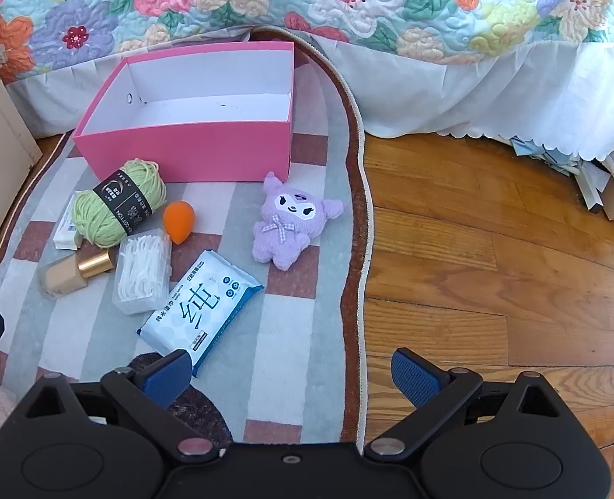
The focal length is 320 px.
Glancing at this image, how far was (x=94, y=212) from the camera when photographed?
0.309 m

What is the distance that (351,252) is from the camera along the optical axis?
390mm

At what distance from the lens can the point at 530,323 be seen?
374 millimetres

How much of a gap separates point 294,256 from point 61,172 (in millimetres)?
427

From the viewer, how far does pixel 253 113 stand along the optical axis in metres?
0.477

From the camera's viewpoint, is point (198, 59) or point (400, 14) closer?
point (400, 14)

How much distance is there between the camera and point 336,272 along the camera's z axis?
374 millimetres

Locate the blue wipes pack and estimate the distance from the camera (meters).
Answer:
[203, 308], 0.312 meters

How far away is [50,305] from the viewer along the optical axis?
1.016ft

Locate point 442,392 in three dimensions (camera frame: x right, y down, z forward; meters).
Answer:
(0.036, 0.037, 0.075)

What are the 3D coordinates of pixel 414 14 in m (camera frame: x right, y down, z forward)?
(0.138, -0.300, 0.316)

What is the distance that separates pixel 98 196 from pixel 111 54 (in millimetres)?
319

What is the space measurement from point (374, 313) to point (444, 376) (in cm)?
27.4

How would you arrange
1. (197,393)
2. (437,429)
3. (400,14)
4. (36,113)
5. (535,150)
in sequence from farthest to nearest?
1. (535,150)
2. (36,113)
3. (400,14)
4. (197,393)
5. (437,429)

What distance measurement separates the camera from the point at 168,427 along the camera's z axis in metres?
0.058

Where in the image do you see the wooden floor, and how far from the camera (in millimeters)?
[491,260], 416 millimeters

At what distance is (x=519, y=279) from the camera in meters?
0.408

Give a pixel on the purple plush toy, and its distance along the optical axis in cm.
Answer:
[290,221], 36.2 cm

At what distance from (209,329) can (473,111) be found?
533 mm

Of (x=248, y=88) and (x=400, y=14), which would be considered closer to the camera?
(x=400, y=14)
